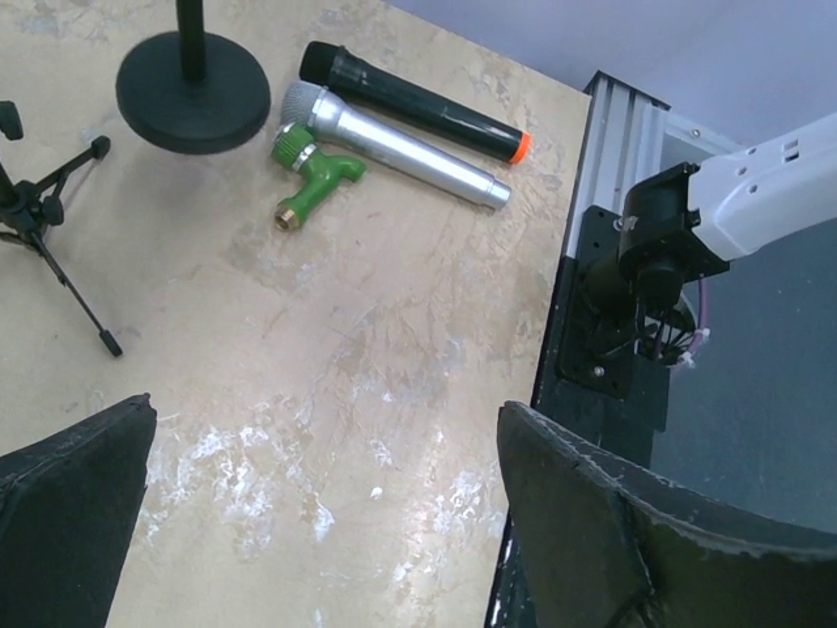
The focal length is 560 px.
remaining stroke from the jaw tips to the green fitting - 36 centimetres
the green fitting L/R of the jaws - left
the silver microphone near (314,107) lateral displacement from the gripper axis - left by 3 centimetres
